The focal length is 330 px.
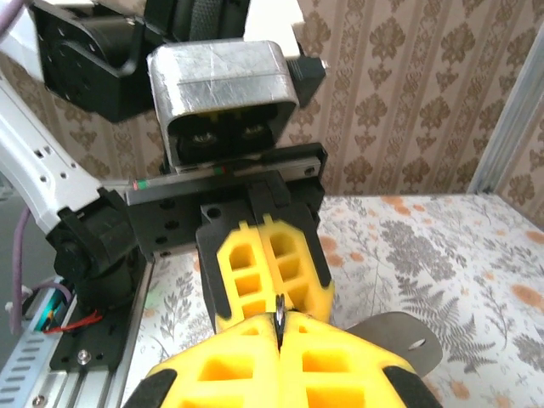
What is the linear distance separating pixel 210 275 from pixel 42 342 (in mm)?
370

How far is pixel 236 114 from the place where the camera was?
10.1 cm

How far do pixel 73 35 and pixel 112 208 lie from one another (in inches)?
8.27

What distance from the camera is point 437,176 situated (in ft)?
2.592

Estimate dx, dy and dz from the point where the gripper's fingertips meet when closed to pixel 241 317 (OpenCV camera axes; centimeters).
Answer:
(-1.4, 0.8, 3.5)

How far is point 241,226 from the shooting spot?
0.470 ft

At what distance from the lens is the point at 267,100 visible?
99mm

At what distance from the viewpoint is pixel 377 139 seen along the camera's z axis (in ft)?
2.349

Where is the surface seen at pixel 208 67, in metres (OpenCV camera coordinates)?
(-0.019, -0.039, 0.095)

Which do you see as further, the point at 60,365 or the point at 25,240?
the point at 25,240

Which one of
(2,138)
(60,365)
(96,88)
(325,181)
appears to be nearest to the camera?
(96,88)

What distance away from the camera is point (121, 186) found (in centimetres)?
66.4

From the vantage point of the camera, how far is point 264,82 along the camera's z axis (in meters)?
0.099

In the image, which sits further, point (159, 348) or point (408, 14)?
point (408, 14)

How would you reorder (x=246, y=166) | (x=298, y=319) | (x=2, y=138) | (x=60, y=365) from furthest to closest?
(x=60, y=365) → (x=2, y=138) → (x=246, y=166) → (x=298, y=319)

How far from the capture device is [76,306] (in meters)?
0.414

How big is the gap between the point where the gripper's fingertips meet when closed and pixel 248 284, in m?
0.044

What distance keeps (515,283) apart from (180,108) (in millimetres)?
593

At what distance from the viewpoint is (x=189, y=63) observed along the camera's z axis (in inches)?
3.73

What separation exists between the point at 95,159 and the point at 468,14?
29.83 inches

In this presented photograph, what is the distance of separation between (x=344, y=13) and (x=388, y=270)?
1.451ft

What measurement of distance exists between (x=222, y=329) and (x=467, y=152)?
2.650 feet

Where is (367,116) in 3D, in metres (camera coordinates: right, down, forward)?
(0.192, -0.181, 0.683)

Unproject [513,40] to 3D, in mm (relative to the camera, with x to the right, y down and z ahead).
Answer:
(462, -315, 633)

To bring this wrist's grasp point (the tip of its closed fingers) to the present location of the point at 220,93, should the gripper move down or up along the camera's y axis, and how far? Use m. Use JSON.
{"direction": "up", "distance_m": 0.067}

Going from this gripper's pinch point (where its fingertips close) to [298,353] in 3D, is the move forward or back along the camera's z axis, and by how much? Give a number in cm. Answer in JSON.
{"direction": "back", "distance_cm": 2.4}
